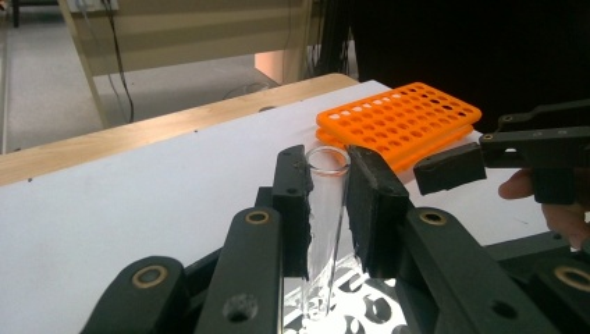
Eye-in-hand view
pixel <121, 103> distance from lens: 68 in
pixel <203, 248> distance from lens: 11 in
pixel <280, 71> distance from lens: 81 in
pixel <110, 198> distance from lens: 13 in
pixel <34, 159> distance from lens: 16 in
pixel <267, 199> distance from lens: 3 in
